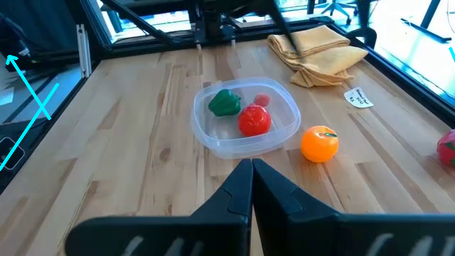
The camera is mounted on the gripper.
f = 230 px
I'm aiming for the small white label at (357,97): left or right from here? Right.
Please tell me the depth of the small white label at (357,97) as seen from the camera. 458mm.
